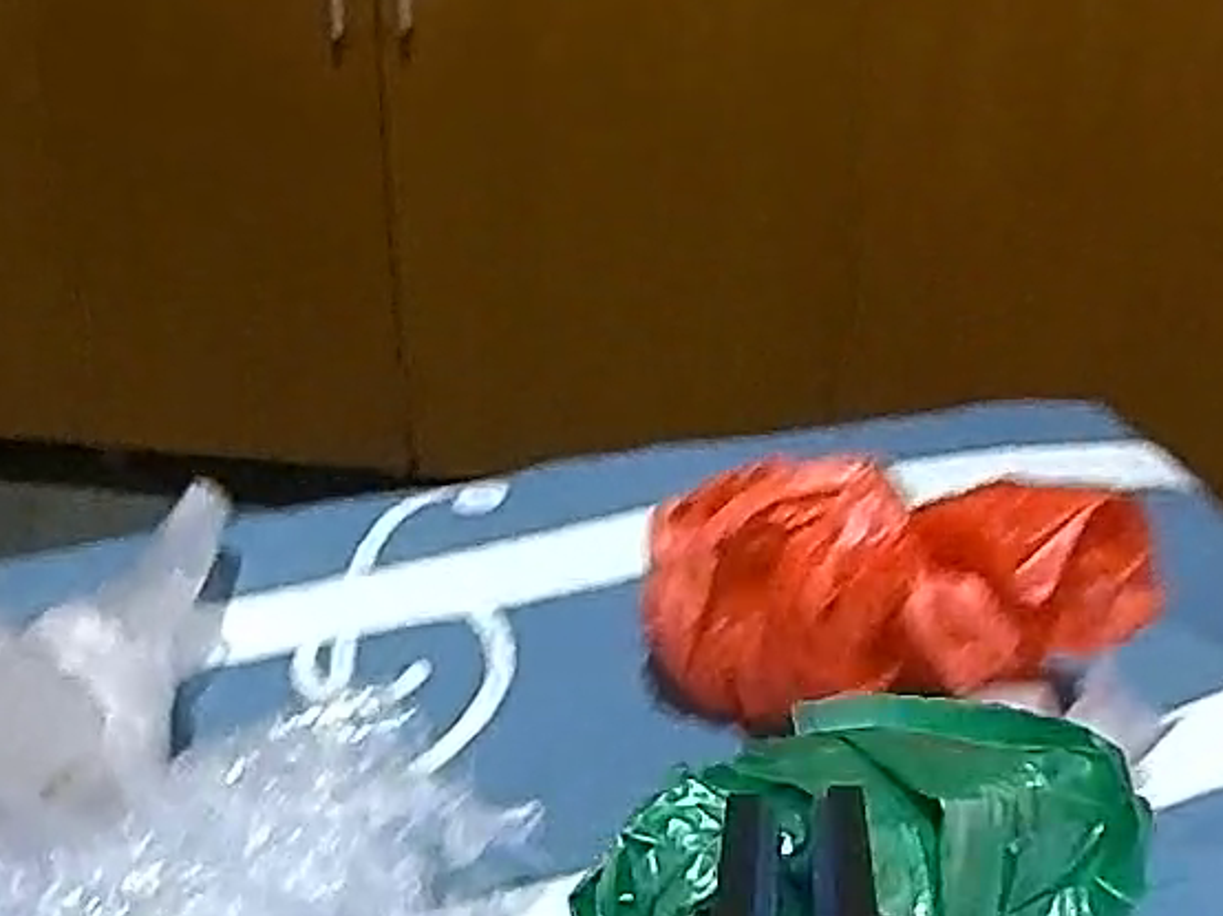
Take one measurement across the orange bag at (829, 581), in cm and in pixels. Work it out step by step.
Physical size ≈ 12.4 cm
Endpoints: (645, 611), (1146, 531)
Size in pixels = √((1146 - 645)² + (611 - 531)²) = 507 px
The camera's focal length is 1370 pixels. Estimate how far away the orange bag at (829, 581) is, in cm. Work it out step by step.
Depth = focal length · physical size / size in pixels = 1370 · 12.4 / 507 = 33.5 cm
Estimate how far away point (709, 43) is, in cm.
102.0
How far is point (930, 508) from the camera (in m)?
0.323
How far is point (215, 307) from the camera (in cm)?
116.3
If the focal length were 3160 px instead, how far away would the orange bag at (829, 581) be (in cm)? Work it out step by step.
Depth = focal length · physical size / size in pixels = 3160 · 12.4 / 507 = 77.3 cm
